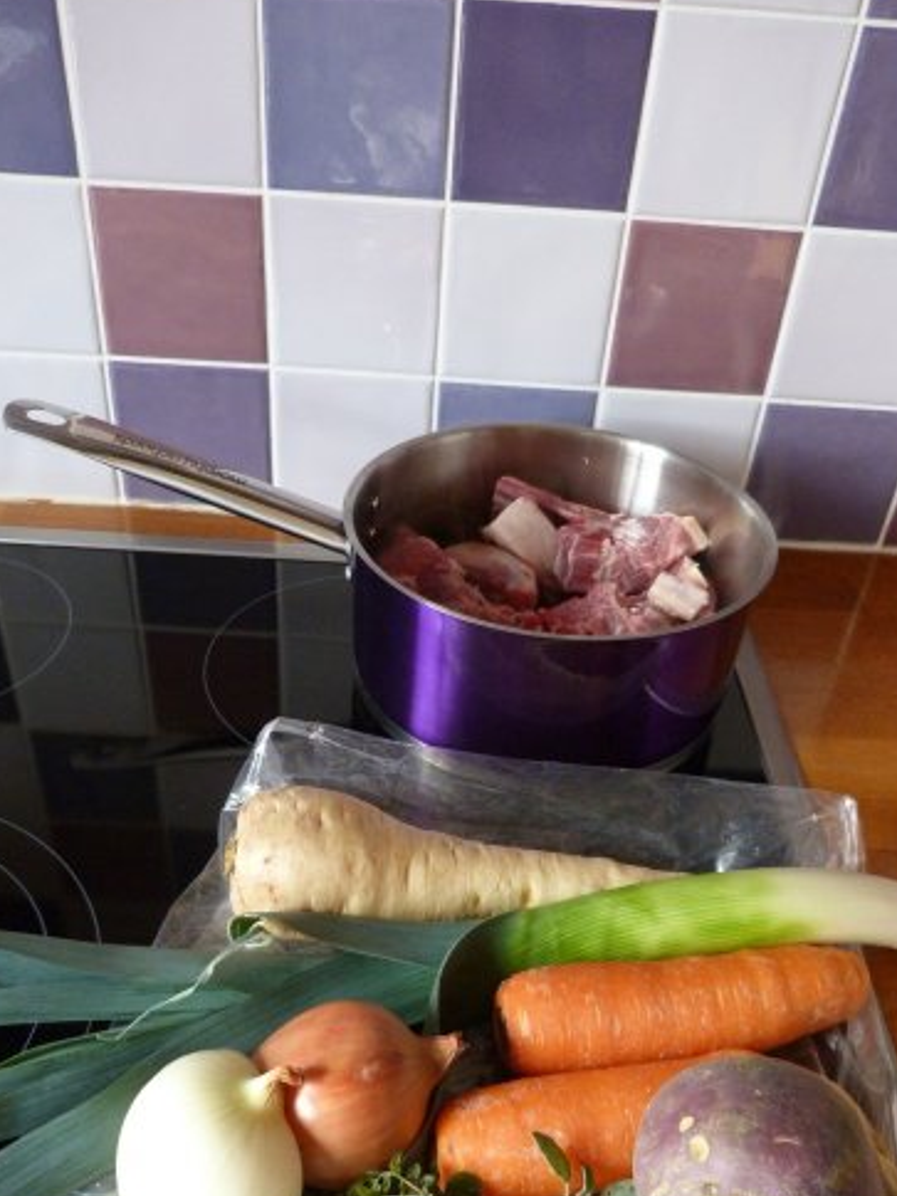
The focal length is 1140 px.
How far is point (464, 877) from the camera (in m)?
0.69
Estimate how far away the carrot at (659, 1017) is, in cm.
63.0
